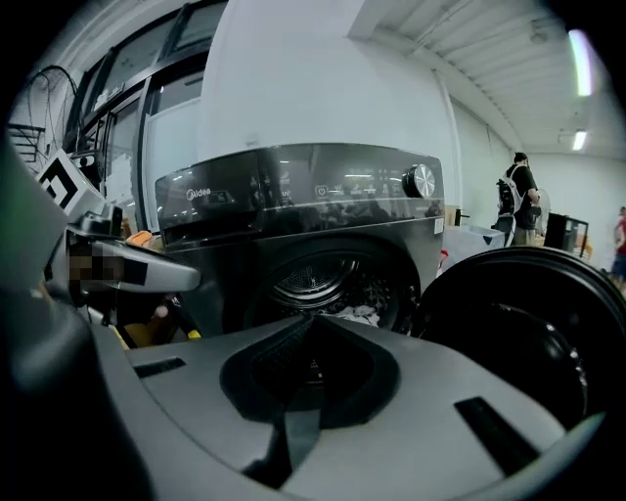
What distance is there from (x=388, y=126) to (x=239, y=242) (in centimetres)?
140.9

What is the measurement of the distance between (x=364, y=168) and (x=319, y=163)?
0.268 ft

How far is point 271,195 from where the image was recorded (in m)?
0.218

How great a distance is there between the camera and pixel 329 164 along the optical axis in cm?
22.8

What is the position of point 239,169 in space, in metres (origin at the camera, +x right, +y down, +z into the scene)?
(-0.120, -0.115, 0.202)

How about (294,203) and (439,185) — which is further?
(439,185)

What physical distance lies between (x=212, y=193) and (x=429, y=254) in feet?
1.559

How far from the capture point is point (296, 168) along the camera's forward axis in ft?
0.722

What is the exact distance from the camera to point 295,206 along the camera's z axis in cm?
22.7

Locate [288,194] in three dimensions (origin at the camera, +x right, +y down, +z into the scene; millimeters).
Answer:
(-43, -77, 223)

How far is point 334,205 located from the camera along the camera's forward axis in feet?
0.781

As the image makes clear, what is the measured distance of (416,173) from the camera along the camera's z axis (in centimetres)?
24.6

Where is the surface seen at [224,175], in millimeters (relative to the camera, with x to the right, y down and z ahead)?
(-143, -106, 199)

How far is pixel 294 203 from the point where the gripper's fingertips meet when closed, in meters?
0.169

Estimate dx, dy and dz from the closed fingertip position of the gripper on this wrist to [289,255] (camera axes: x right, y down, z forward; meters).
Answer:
(-0.036, -0.033, 0.130)

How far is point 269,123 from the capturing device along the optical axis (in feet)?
2.644

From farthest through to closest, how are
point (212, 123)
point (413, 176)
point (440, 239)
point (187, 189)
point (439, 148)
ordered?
point (439, 148)
point (212, 123)
point (440, 239)
point (413, 176)
point (187, 189)

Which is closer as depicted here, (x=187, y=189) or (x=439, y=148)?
(x=187, y=189)

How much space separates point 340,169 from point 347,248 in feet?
0.448

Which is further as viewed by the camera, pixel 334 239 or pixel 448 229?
pixel 448 229

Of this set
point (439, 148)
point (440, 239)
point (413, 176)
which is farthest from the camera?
point (439, 148)

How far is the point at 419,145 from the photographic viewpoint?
1.044 metres

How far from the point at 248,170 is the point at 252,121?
959 mm

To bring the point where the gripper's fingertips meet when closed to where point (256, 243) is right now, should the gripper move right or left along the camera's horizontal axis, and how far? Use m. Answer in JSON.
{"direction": "left", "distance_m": 0.085}

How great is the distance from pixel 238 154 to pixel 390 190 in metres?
0.276

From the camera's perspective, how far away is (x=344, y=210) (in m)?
0.243
